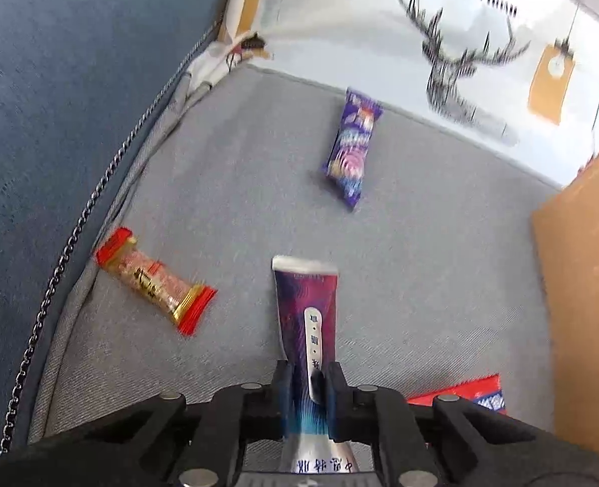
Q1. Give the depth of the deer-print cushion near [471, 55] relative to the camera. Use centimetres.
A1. Its depth is about 39.6 centimeters.

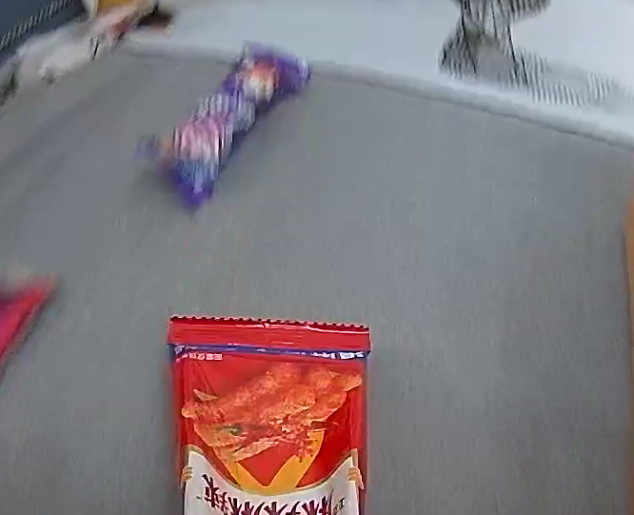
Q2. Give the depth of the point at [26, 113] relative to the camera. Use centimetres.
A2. Its depth is about 36.8 centimeters.

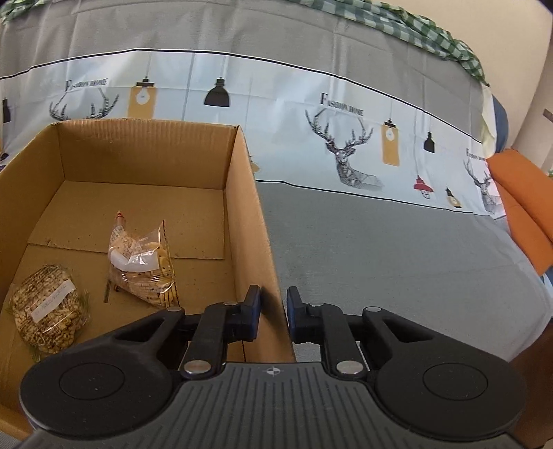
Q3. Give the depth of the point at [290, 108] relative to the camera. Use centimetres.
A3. Its depth is about 53.7 centimeters.

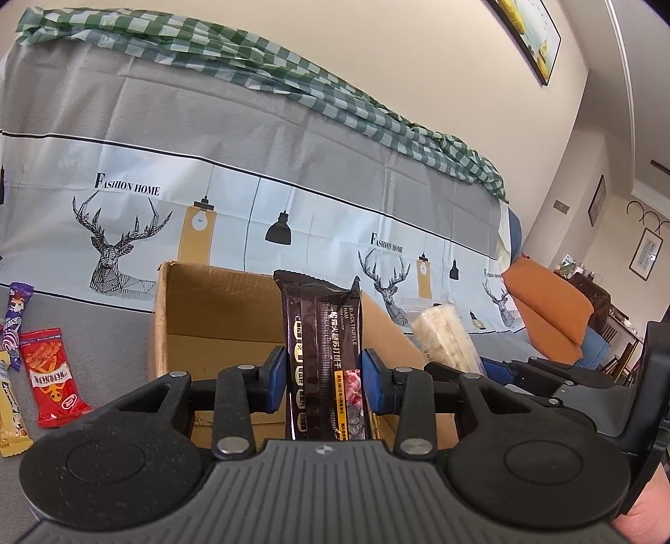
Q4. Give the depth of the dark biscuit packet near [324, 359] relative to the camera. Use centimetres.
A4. Its depth is about 14.2 centimeters.

